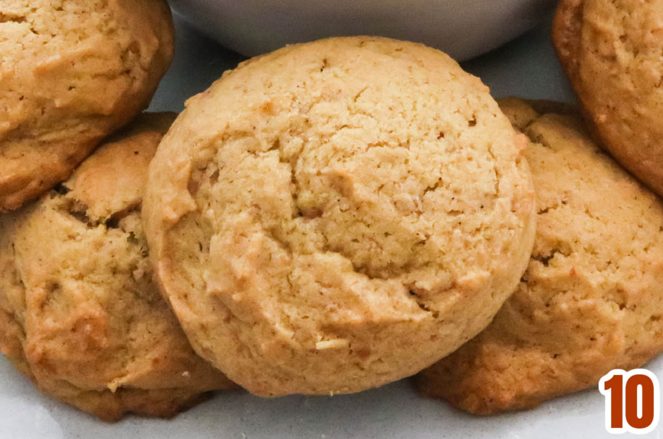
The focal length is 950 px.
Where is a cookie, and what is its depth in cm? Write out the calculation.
Pixel: (339, 215)
Edge pixels: (159, 281), (525, 143)
Size in pixels = √((525 − 159)² + (281 − 143)²) = 391 px
Physical size ≈ 6.4 cm
Depth = focal length × physical size / size in pixels = 950 × 6.4 / 391 = 15.5 cm
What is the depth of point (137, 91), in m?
0.177
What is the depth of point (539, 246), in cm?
17.0
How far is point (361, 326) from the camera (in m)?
0.151
